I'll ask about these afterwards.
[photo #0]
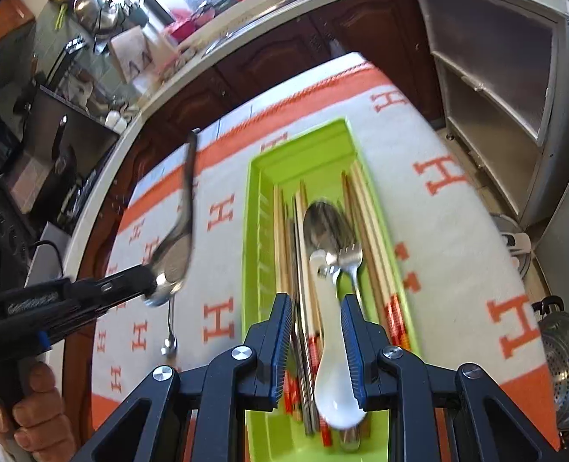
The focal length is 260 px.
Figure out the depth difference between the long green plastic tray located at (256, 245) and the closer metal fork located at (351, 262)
3.3 cm.

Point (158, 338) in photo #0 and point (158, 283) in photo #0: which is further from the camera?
Point (158, 338) in photo #0.

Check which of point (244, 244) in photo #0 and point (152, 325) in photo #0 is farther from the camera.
Point (152, 325) in photo #0.

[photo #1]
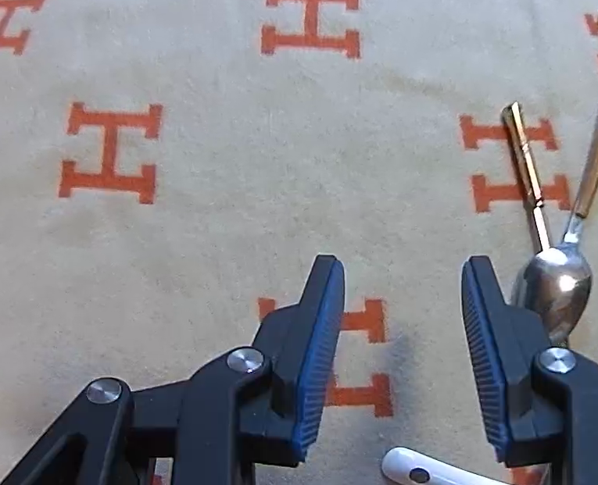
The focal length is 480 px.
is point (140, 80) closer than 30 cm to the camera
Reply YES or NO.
YES.

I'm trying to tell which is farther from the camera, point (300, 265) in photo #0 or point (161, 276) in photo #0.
Point (300, 265) in photo #0.

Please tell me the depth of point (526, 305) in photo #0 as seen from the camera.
11.8 cm.

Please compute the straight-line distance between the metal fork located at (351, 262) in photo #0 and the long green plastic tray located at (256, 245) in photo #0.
8.5 cm.

